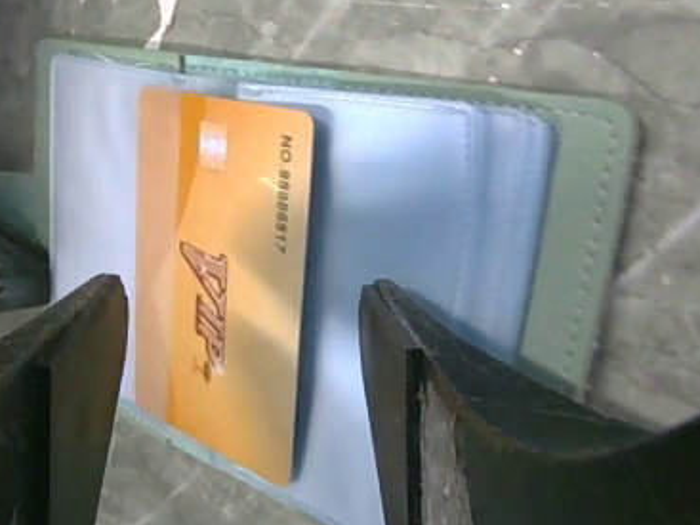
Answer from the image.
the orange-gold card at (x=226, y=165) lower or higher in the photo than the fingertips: higher
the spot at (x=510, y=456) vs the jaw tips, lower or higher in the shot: lower
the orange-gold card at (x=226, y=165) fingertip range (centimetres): 3.1
